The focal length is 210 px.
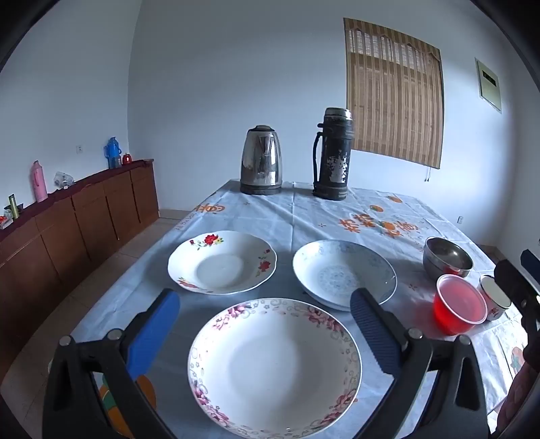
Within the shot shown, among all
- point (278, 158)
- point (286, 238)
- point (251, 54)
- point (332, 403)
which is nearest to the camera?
point (332, 403)

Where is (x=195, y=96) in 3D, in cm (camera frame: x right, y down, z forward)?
(-71.2, -140.6, 174.6)

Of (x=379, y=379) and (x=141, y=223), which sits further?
(x=141, y=223)

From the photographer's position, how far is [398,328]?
6.7cm

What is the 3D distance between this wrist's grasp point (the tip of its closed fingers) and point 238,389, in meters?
0.131

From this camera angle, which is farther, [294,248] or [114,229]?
[114,229]

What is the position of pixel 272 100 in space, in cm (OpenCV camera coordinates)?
(7.8, -123.3, 166.6)

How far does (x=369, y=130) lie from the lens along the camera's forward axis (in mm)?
1655

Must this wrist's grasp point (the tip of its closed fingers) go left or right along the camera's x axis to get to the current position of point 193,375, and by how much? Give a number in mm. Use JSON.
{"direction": "left", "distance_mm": 66}

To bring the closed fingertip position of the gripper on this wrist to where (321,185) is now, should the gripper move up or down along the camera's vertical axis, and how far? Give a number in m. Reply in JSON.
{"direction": "up", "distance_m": 0.197}

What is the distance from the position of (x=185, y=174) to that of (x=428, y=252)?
2.329 metres

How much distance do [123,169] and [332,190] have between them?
2.086m

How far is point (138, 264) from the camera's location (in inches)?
13.41

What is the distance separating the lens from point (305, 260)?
35.2 centimetres

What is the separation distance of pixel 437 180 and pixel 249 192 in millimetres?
2217

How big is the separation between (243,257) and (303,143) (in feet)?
5.659

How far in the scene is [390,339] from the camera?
0.062 meters

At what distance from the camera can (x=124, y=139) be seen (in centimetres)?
201.8

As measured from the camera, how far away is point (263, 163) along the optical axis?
69.8cm

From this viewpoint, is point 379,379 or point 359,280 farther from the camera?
point 359,280

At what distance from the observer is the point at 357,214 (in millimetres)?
586

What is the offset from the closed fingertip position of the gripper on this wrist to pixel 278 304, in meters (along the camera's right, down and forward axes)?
(0.018, 0.057, 0.116)

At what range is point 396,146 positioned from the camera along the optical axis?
64.63 inches

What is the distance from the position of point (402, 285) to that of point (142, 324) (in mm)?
384

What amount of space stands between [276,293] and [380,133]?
204.4cm

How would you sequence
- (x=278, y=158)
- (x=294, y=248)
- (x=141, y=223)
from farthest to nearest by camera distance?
1. (x=141, y=223)
2. (x=278, y=158)
3. (x=294, y=248)

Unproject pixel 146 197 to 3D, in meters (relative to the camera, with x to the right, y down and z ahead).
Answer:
(-1.396, -0.406, 2.162)
